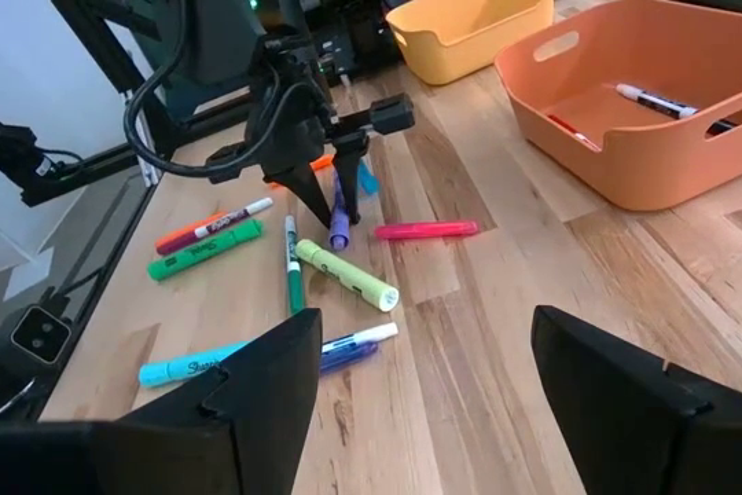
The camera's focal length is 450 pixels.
Where is the orange bin at (722, 61) relative to my fingertips, in my own frame? Roughly is fine. -> 24 centimetres to the right, 7 centimetres up and 28 centimetres forward to reach the orange bin at (722, 61).
What direction, left or right, puts the gripper in line with the purple marker at (337, 217)? -> From what I can see, left.
Which is the closer one to the gripper tips, the pink marker at (426, 228) or the light green marker at (379, 294)? -> Pretty sure it's the light green marker.
The purple marker at (337, 217) — how far ahead of the fingertips along the approach axis? Roughly is fine. -> About 30 centimetres.
